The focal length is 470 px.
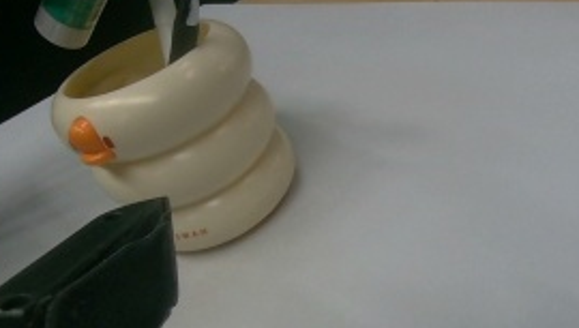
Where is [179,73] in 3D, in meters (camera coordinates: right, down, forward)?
(-0.047, -0.039, 0.216)

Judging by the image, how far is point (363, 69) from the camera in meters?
0.374

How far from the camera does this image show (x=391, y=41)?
399mm

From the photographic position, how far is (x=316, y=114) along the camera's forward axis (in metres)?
0.345

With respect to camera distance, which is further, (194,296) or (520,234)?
(194,296)

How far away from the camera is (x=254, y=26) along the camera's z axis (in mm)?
559

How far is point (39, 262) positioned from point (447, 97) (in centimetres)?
27.5

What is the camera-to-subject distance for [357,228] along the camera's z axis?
0.236m

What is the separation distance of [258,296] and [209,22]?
14.1cm

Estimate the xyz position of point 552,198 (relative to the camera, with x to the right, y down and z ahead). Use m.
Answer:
(0.122, 0.016, 0.203)

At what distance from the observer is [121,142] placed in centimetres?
21.4

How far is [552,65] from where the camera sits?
285mm

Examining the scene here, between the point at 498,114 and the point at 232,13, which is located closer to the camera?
the point at 498,114

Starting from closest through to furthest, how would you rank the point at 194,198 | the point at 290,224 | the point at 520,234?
the point at 520,234
the point at 194,198
the point at 290,224

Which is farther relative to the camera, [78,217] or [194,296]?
[78,217]

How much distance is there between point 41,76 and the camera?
659mm

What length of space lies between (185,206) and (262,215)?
4.1 centimetres

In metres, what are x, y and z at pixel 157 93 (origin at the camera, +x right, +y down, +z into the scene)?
(-0.056, -0.030, 0.212)

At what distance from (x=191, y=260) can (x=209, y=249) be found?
1.1 cm

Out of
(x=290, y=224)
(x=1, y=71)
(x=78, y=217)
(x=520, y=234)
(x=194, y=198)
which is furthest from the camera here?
(x=1, y=71)

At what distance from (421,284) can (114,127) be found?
148mm

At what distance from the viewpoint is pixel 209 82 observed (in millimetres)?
220

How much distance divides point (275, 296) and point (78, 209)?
0.205 meters
